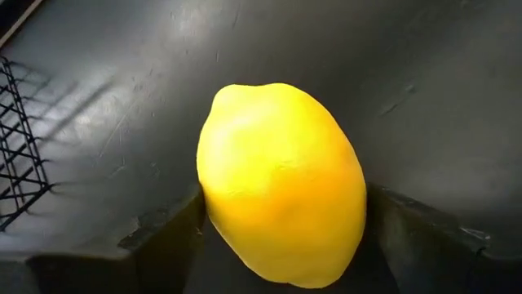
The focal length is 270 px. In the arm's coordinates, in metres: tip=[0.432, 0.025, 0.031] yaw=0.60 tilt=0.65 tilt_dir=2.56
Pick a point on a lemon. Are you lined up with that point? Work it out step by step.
Lemon: pixel (280, 172)
Going straight down, the gripper lands at: (287, 195)
Error right in the image ≈ 0.002 m
Error up in the image ≈ 0.006 m
Image right, in the arm's axes = (cos(yaw), sin(yaw)) = (cos(0.60), sin(0.60)) = (0.825, 0.565)
Image up, in the arm's axes = (-sin(yaw), cos(yaw)) = (-0.565, 0.825)
Move = error right × image right + error up × image up = 0.002 × (0.825, 0.565) + 0.006 × (-0.565, 0.825) = (-0.002, 0.006) m
Target = tip + move = (0.432, 0.025) + (-0.002, 0.006) = (0.430, 0.031) m
Distance to move = √((-0.002)² + 0.006²) = 0.006 m
Lined up (within 0.02 m)? 0.006 < 0.02, so yes
